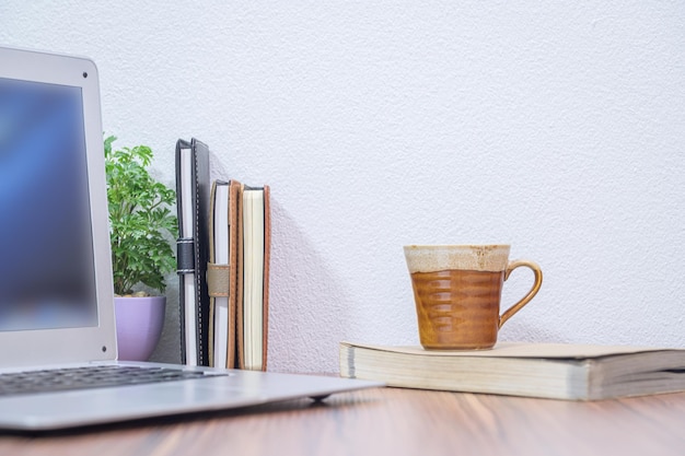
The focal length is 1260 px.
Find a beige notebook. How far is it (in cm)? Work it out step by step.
Pixel: (224, 272)
Edges: (222, 366), (224, 183)
Size in the image = sqrt((224 - 222)^2 + (366 - 183)^2) = 183 px
True size ≈ 17.2 cm
Distance from the camera = focal length * true size / size in the image = 1260 * 17.2 / 183 = 118.4 cm
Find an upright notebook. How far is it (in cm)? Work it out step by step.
Pixel: (194, 247)
Edges: (192, 140), (194, 363)
Size in the image = sqrt((194 - 192)^2 + (363 - 140)^2) = 223 px
True size ≈ 20.9 cm
Distance from the camera = focal length * true size / size in the image = 1260 * 20.9 / 223 = 118.1 cm
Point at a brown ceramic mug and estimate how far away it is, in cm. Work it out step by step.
Pixel: (463, 293)
Edges: (416, 308), (538, 268)
Size in the image = sqrt((538 - 416)^2 + (308 - 268)^2) = 128 px
True size ≈ 11.1 cm
Distance from the camera = focal length * true size / size in the image = 1260 * 11.1 / 128 = 109.3 cm
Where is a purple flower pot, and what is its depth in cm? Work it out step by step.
Pixel: (138, 326)
Edges: (130, 360), (146, 296)
Size in the image = sqrt((146 - 130)^2 + (360 - 296)^2) = 66 px
True size ≈ 6.4 cm
Distance from the camera = focal length * true size / size in the image = 1260 * 6.4 / 66 = 122.2 cm
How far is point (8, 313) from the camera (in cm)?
107.8
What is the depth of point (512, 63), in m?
1.269
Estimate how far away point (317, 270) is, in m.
1.286
